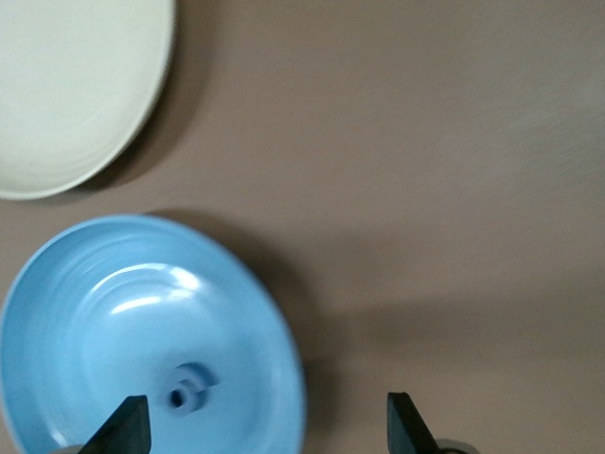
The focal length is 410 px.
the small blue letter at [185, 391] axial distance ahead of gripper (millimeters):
64
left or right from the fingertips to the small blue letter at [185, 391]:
left
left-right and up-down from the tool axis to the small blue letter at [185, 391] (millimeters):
left: 52, down: 27
